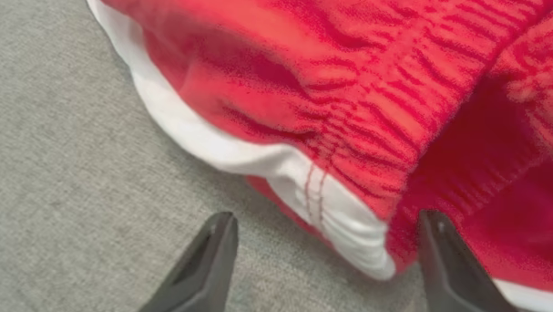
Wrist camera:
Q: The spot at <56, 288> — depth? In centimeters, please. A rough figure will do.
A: 13 cm from the camera.
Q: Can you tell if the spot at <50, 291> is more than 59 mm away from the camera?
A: yes
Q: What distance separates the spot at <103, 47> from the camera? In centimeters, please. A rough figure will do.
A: Its depth is about 20 cm.
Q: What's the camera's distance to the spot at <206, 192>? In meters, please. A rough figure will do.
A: Close to 0.14 m.
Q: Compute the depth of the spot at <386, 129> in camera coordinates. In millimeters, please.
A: About 88 mm from the camera.
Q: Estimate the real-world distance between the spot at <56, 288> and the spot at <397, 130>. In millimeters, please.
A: About 104 mm apart.
